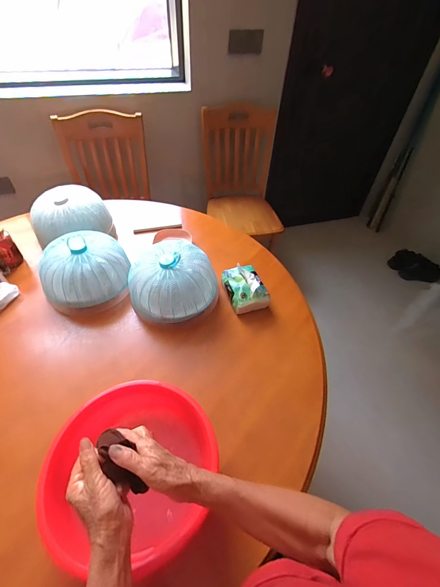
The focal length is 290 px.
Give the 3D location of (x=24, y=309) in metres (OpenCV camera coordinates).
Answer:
(-0.528, 0.044, 0.780)

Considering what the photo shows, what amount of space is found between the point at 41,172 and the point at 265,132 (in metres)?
1.202

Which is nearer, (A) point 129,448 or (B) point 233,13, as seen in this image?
(A) point 129,448

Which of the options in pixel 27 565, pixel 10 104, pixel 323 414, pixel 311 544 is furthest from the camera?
pixel 10 104

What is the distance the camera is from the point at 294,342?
0.738 metres

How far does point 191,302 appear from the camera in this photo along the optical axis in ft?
2.398

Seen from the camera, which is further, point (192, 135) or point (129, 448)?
point (192, 135)

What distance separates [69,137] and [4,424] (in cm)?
128.6

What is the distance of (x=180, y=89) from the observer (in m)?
1.467

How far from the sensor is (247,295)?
0.774 metres

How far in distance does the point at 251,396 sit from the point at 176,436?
0.200 m

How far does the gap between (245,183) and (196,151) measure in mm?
340

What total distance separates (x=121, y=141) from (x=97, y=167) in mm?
179

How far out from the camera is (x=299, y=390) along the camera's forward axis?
68.1 cm

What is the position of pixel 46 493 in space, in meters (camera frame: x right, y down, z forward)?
(-0.268, 0.307, 0.444)

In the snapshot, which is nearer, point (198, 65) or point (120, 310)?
point (120, 310)

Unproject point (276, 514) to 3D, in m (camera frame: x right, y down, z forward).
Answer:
(0.067, 0.264, 0.344)

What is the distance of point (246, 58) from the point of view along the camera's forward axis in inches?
54.41

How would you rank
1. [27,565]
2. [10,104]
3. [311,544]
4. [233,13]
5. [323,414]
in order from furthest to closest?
[10,104], [233,13], [323,414], [27,565], [311,544]

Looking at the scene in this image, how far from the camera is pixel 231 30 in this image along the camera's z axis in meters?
1.301

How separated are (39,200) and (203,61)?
1.045 meters

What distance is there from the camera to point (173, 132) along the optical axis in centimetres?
168.5

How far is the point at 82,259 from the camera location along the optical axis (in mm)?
740
